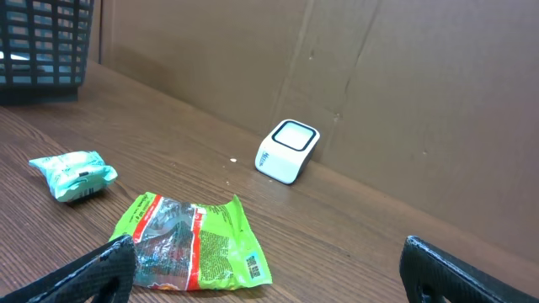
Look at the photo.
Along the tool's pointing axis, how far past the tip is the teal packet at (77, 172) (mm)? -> ~211 millimeters
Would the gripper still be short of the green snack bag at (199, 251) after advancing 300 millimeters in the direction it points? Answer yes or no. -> no
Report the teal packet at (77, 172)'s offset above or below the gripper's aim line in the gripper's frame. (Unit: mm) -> 88 millimeters down
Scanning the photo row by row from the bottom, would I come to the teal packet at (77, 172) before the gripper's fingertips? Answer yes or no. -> no
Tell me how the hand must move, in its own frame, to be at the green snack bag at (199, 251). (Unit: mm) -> 73 millimeters to the left, 145 millimeters down, 145 millimeters forward
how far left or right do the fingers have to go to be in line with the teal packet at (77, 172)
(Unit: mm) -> 229 millimeters to the left
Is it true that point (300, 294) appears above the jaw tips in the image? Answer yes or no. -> no
